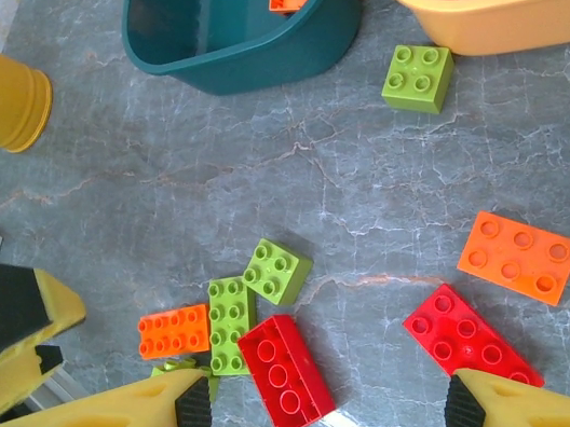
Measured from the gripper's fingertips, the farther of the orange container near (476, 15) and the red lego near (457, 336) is the orange container.
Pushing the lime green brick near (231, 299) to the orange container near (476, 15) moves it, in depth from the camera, closer
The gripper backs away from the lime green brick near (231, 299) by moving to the right.
